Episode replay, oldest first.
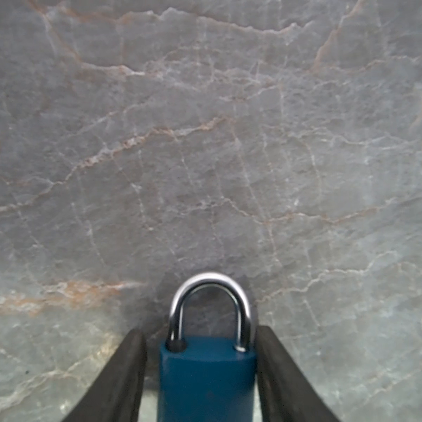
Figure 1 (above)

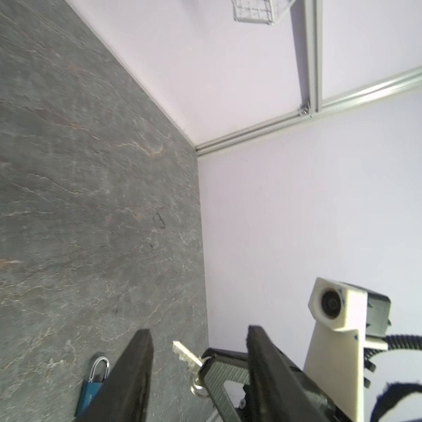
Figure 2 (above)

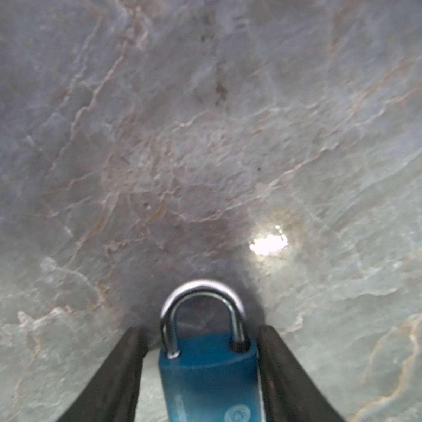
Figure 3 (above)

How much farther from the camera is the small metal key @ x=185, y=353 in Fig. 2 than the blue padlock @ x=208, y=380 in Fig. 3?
6.4cm
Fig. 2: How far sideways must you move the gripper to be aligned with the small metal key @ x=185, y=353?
Left by 0.6cm
